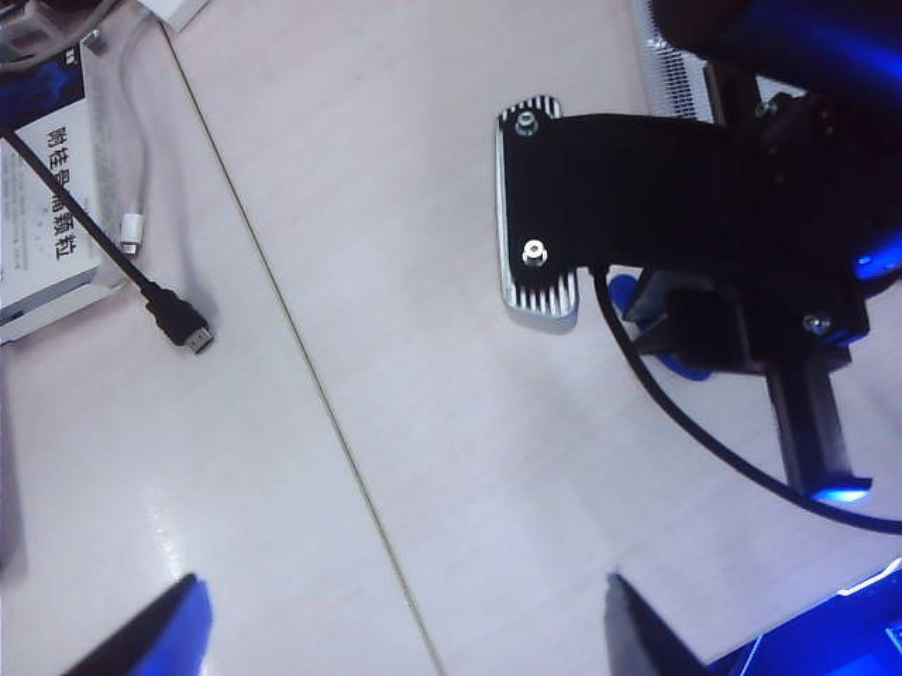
By how much, and which way, is the printed box near [50, 211] off to the side of the gripper? left: 241mm
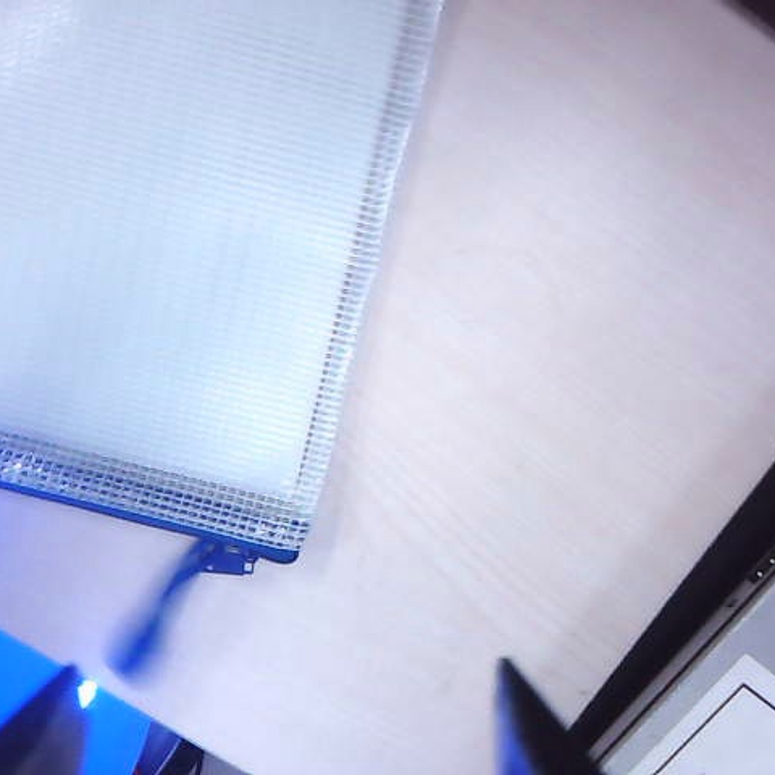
By how much, and which way, is the zipper near [226, 561] off to the side of the gripper? left: 43mm
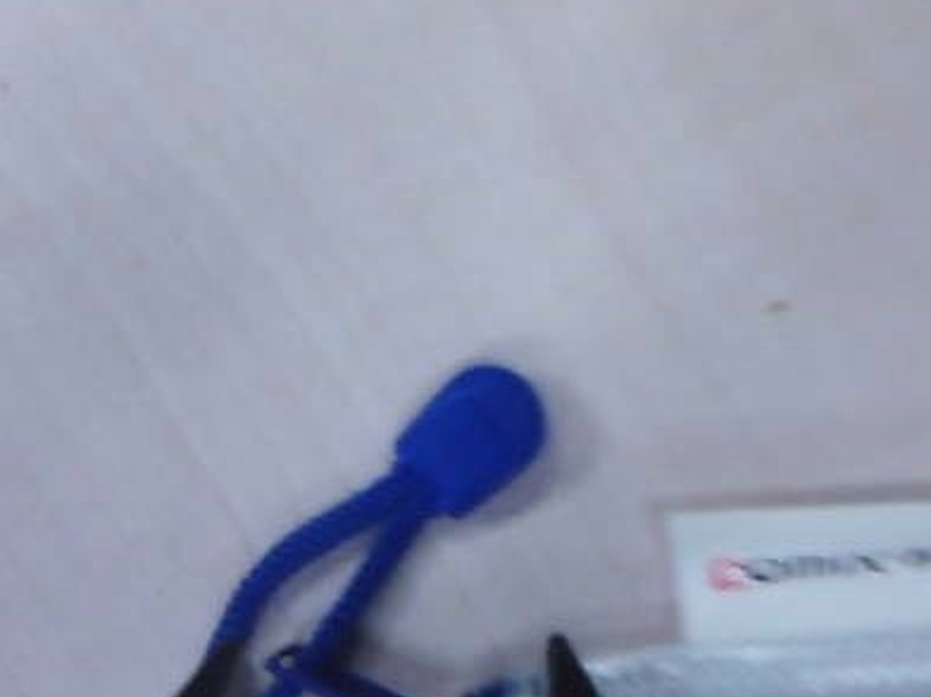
By how much, and which way, is the white label off to the side of the gripper? right: 50mm
